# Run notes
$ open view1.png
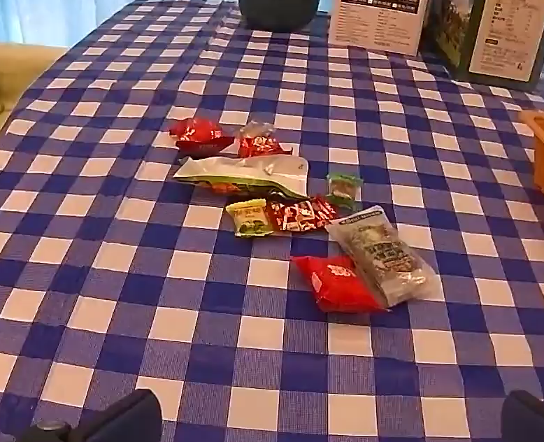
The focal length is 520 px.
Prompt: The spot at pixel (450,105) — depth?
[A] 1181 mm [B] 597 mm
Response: [B] 597 mm

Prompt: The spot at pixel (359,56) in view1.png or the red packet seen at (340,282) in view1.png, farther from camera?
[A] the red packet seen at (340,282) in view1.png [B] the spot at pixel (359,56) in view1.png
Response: [B] the spot at pixel (359,56) in view1.png

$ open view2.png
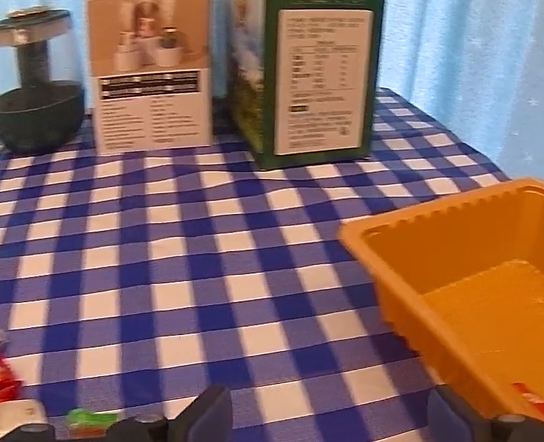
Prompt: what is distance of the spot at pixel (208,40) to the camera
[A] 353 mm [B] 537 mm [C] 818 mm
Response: [B] 537 mm

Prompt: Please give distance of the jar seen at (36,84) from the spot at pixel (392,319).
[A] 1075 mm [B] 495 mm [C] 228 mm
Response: [B] 495 mm

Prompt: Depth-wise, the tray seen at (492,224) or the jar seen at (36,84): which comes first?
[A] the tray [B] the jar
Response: [A] the tray

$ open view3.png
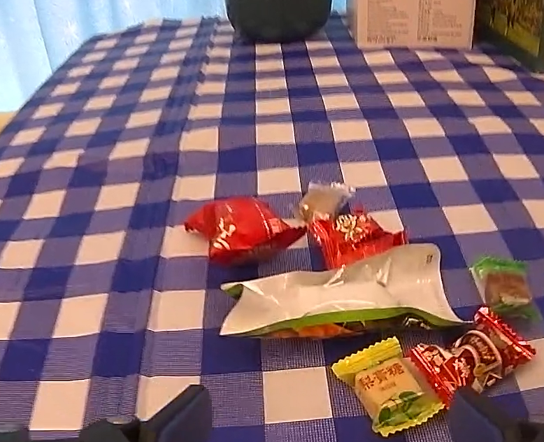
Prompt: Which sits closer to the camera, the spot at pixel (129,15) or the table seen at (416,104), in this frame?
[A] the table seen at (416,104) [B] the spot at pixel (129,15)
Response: [A] the table seen at (416,104)

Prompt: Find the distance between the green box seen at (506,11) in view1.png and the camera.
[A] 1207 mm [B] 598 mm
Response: [B] 598 mm

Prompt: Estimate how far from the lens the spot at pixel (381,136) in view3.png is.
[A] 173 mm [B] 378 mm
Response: [B] 378 mm

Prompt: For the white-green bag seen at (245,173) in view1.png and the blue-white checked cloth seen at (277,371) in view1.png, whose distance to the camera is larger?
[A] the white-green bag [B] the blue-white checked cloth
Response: [A] the white-green bag

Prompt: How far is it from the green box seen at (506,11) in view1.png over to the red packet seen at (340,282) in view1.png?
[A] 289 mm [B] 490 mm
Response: [B] 490 mm

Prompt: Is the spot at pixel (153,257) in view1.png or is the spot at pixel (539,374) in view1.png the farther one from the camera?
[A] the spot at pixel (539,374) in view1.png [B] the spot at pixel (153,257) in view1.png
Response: [B] the spot at pixel (153,257) in view1.png

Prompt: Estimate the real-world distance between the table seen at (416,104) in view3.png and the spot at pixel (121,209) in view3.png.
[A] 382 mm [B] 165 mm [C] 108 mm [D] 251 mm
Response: [D] 251 mm

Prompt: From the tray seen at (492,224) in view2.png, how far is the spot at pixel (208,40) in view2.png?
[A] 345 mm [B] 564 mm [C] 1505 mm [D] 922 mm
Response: [A] 345 mm

